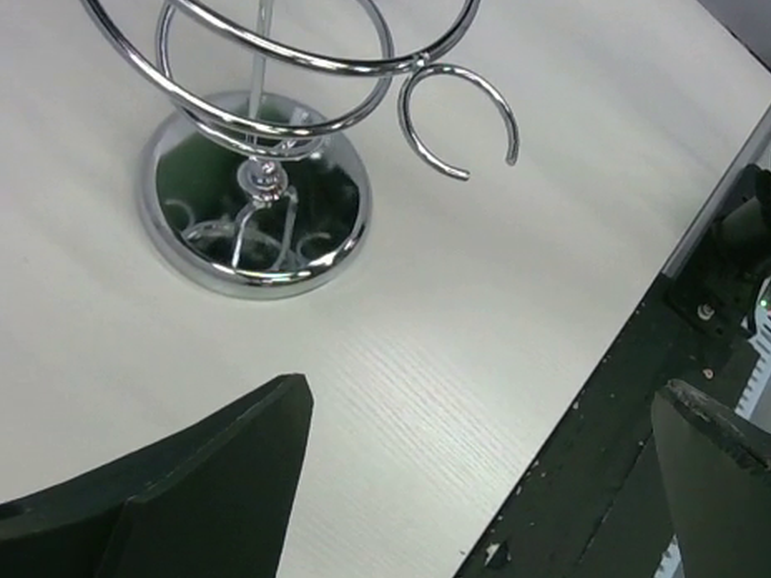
Does the rack seen at (256,195) lie left or right of the jaws?
Answer: Left.
How far must I push the gripper forward so the fingertips line up with the rack seen at (256,195)? No need to be exact.
Answer: 24 cm.
